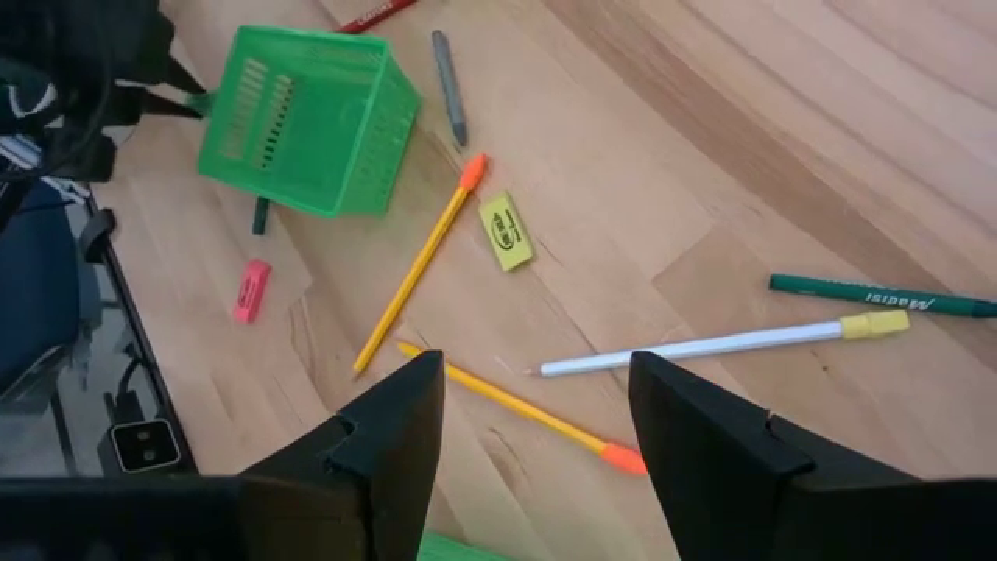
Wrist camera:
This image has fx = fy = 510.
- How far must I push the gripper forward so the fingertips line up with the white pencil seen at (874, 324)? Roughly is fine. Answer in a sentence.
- The white pencil seen at (874, 324) lies ahead of the gripper tips, along the gripper axis, by 11 centimetres.
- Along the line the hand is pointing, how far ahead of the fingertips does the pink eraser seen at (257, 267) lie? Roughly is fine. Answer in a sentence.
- For the fingertips to be even with the pink eraser seen at (257, 267), the arm must advance 29 centimetres.
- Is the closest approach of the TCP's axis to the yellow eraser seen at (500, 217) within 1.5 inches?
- Yes.
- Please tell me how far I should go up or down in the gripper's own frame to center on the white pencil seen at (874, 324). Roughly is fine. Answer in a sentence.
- The TCP, moving up or down in gripper coordinates to center on the white pencil seen at (874, 324), needs to go 4 centimetres down.
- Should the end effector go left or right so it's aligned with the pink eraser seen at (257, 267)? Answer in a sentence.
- Aligning the TCP with the pink eraser seen at (257, 267) requires a shift to the left.
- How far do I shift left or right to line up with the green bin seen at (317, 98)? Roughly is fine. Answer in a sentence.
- For the fingers to line up with the green bin seen at (317, 98), the hand should shift 15 centimetres left.
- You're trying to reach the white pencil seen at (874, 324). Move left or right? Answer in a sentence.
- To center on the white pencil seen at (874, 324), the arm must translate right.
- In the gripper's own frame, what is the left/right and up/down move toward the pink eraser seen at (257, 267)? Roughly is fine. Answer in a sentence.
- To center the pink eraser seen at (257, 267) on the tool axis, the gripper moves 20 centimetres left and 7 centimetres down.
